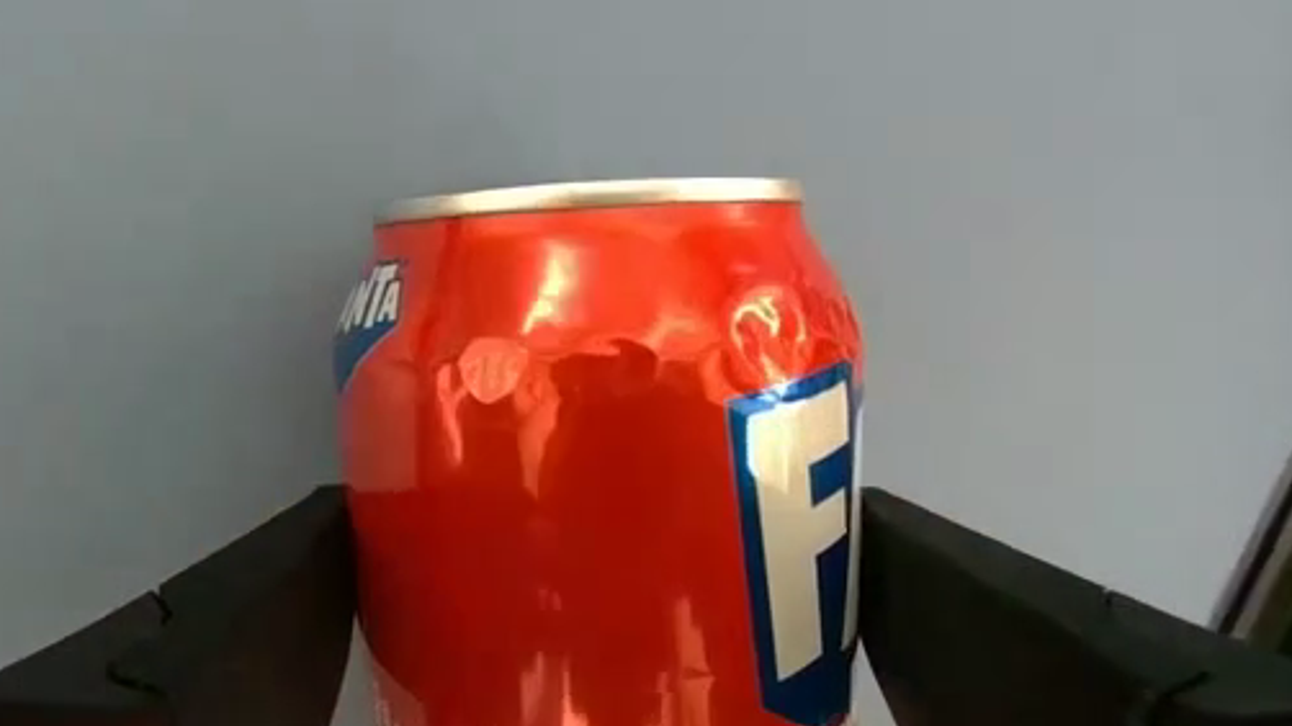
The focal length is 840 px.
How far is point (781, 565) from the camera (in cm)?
8.6
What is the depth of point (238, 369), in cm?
11.2
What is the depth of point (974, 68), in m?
0.134
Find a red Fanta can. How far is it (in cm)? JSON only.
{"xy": [593, 516], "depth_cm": 8.3}
